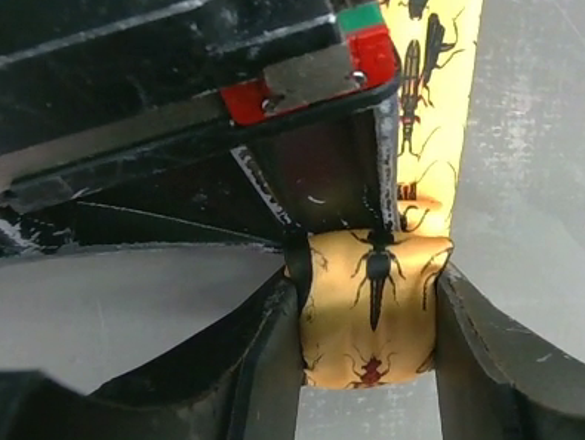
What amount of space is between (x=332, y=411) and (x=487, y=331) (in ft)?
0.29

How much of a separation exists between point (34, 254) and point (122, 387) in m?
0.04

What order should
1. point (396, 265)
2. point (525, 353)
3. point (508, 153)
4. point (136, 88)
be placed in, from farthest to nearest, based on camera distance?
point (508, 153) → point (396, 265) → point (525, 353) → point (136, 88)

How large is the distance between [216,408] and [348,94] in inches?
1.56

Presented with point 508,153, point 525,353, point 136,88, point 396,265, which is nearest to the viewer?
point 136,88

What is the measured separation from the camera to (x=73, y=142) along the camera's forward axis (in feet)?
0.21

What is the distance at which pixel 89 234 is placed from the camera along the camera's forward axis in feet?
0.34

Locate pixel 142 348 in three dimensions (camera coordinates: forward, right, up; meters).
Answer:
(0.169, -0.041, -0.036)

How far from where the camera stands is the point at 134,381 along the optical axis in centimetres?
7.9

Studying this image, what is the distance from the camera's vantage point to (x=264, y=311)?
11.0cm

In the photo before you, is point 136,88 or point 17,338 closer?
point 136,88

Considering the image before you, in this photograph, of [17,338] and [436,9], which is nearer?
[436,9]

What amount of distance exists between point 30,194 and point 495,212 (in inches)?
4.80

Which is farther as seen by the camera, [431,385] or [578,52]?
[431,385]

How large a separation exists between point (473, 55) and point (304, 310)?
0.247ft

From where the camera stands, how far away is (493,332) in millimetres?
94

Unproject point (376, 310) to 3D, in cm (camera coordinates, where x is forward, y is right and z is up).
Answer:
(13.0, 1.9, -2.0)

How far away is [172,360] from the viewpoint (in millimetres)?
88

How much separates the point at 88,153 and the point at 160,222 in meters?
0.05

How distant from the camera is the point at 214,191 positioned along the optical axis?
11.5cm

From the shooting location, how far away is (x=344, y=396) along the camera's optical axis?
17.2 cm

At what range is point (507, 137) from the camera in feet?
0.49

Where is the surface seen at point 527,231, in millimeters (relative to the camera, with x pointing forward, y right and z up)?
(158, 67, -3)
